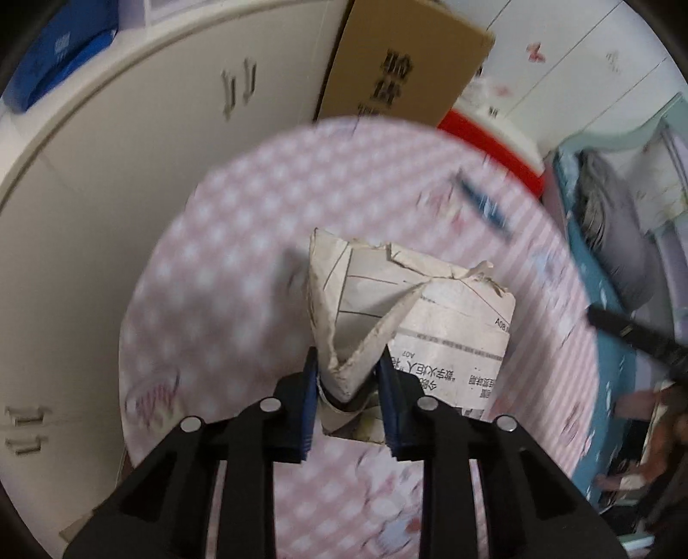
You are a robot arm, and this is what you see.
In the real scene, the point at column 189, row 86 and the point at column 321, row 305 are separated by 0.45 m, point to point.
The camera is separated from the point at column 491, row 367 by 0.14 m.
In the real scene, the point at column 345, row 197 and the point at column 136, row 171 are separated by 0.36 m, point to point.
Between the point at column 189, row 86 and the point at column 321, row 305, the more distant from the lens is the point at column 189, row 86.
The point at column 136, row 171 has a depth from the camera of 0.29 m.
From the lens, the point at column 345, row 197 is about 0.21 m away.
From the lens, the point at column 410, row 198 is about 0.23 m away.
